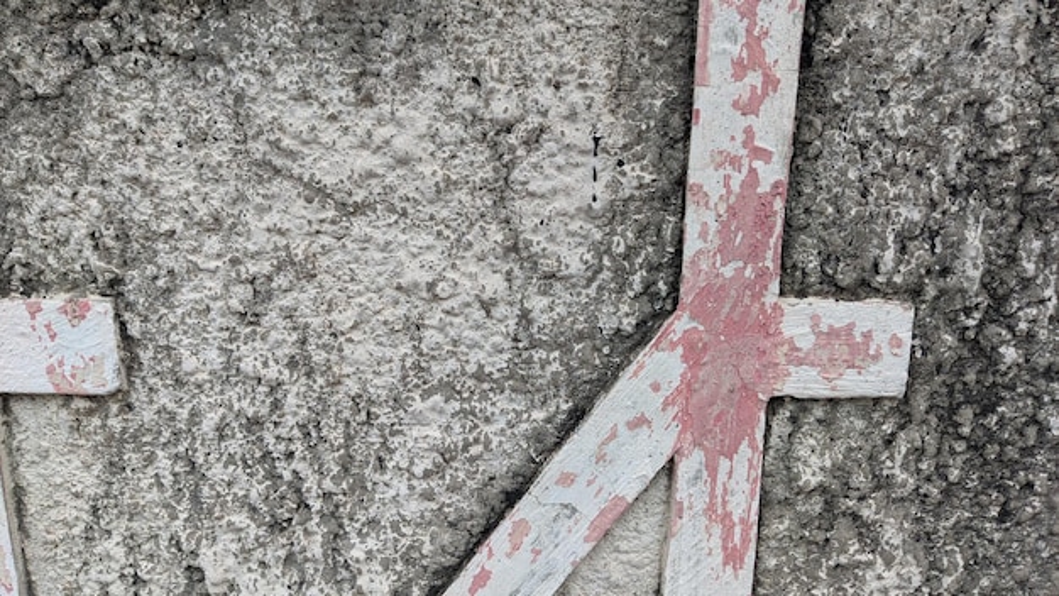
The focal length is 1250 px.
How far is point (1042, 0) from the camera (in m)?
0.648
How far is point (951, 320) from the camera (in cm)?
68.5
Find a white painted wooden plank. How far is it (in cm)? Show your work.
Position in the image: (846, 347)
Edge pixels: (780, 351), (910, 346)
Apparent span = √((910 - 780)² + (351 - 346)²) = 130 px
Real span ≈ 7.0 cm
Depth = focal length × real span / apparent span = 1250 × 7.0 / 130 = 67.3 cm
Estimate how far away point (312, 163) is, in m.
0.662
